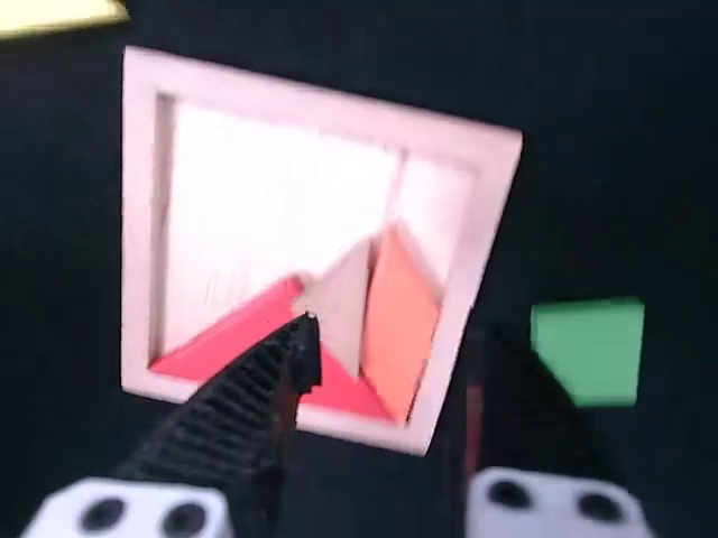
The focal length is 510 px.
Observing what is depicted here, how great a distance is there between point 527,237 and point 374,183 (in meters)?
0.057

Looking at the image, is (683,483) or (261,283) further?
(683,483)

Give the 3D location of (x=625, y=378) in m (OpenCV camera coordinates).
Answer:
(0.098, 0.042, 0.184)

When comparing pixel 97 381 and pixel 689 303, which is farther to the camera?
pixel 97 381

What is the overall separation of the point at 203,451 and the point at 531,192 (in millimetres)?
133

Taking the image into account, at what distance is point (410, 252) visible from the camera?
7.08 inches

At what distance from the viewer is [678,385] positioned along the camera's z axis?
0.642 ft

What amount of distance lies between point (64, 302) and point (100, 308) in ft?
0.045

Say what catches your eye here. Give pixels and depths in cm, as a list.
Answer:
- red triangle (213,342): 19.1 cm
- green square (589,348): 18.1 cm
- tray (325,107): 16.0 cm

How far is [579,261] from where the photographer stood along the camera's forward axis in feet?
0.590

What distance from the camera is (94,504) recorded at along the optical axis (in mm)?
74

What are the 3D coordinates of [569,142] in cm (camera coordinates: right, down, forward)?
(7.0, -3.8, 16.6)

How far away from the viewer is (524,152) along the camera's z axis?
167 mm

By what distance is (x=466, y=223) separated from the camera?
0.566ft

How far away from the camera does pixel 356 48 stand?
158 millimetres

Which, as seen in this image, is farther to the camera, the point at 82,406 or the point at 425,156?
the point at 82,406

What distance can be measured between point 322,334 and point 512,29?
11.8cm

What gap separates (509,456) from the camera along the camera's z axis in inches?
3.31
